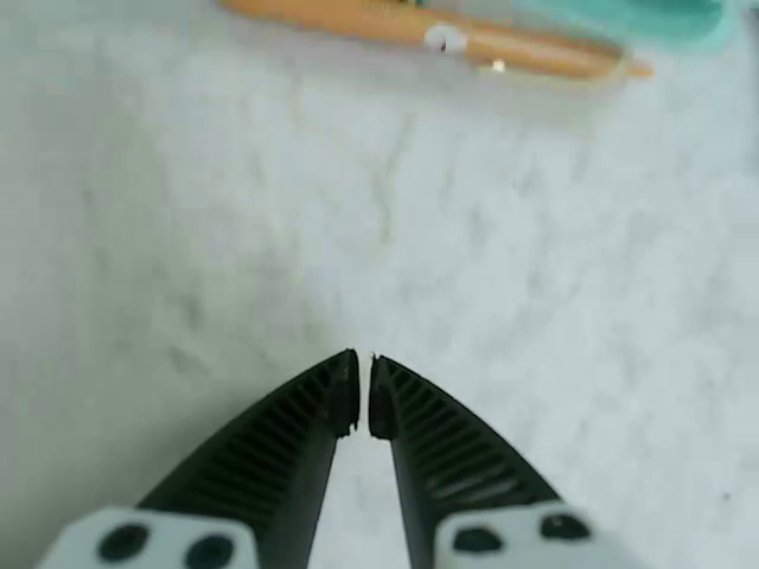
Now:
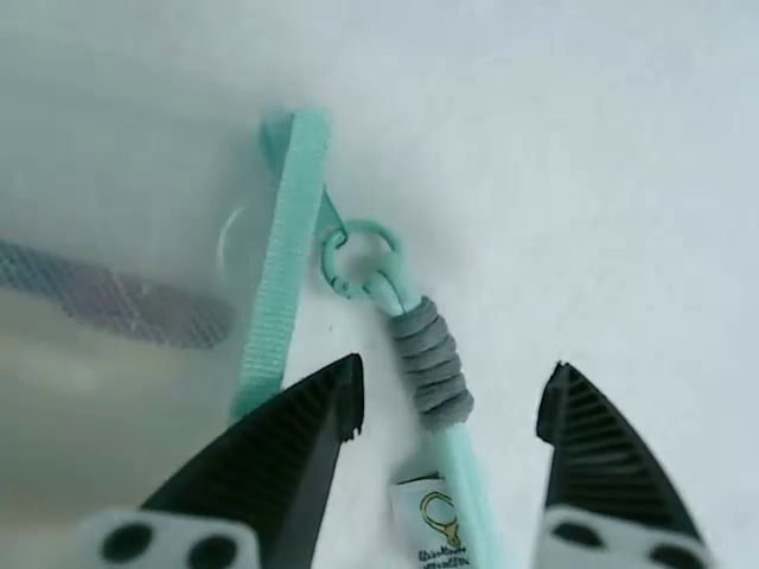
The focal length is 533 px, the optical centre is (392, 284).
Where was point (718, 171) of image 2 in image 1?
out of view
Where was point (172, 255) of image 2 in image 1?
out of view
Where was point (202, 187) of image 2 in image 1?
out of view
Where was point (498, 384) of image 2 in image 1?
out of view
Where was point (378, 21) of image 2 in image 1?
out of view
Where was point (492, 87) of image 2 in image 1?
out of view
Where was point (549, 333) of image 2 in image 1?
out of view
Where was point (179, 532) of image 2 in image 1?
on the gripper
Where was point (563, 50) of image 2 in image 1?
out of view
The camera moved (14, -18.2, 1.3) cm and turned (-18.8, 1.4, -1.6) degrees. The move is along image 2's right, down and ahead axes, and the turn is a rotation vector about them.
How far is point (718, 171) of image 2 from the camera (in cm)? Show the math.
In image 1: out of view, so can't triangulate
Estimated depth ≈ 20.5 cm
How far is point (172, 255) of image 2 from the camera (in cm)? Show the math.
In image 1: out of view, so can't triangulate
Estimated depth ≈ 15.9 cm
